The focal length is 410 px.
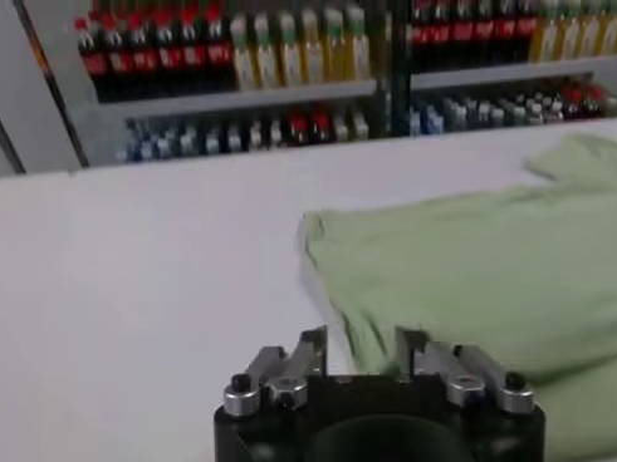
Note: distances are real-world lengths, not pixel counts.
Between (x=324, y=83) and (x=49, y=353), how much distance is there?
1120 mm

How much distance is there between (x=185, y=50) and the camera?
1.23m

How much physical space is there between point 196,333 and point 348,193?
27.1cm

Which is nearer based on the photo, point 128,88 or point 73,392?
point 73,392

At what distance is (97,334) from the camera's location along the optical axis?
39.2 centimetres

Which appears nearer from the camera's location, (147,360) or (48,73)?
(147,360)

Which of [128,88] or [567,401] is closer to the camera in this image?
[567,401]

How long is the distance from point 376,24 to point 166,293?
3.544 feet

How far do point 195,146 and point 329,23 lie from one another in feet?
1.88

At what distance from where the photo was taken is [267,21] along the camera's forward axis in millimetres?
1247

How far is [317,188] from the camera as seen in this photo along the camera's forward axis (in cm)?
57.0

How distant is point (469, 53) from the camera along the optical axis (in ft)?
4.25

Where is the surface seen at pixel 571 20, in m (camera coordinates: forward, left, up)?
(1.246, -0.840, 0.673)

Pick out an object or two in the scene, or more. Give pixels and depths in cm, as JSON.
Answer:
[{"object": "shirt", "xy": [542, 276], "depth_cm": 37.5}]

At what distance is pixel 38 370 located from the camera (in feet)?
1.20

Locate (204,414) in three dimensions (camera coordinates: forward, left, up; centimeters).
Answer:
(31.1, 7.7, -13.6)

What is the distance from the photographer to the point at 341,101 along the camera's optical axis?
155.0 centimetres

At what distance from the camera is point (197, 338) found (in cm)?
37.4
